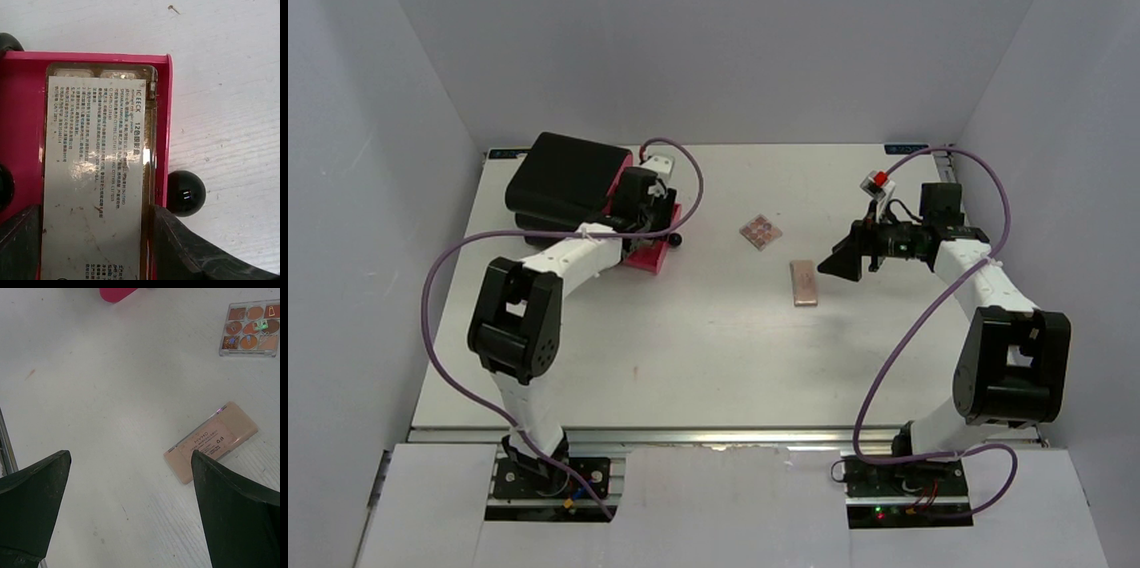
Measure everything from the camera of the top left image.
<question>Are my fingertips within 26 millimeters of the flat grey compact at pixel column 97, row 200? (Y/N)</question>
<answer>Y</answer>
